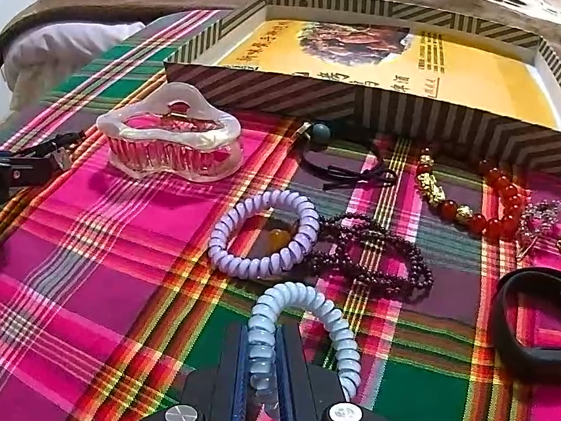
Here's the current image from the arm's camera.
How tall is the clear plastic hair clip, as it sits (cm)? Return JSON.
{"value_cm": 3.6}

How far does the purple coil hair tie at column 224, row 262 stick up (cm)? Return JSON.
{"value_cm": 1.8}

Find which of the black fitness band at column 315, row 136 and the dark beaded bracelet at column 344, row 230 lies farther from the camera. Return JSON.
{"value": "black fitness band"}

